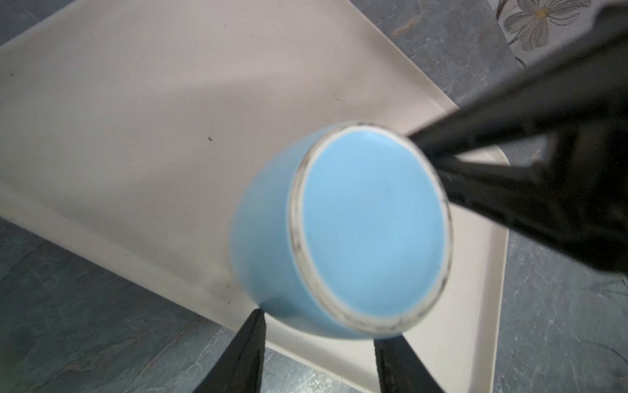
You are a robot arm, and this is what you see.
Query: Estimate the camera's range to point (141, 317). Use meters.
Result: 0.117
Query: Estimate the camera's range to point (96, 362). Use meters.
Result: 0.107
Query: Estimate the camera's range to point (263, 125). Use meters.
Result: 0.164
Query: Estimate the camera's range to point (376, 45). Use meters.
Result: 0.233
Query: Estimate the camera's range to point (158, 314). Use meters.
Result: 0.120
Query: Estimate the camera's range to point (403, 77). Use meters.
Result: 0.239
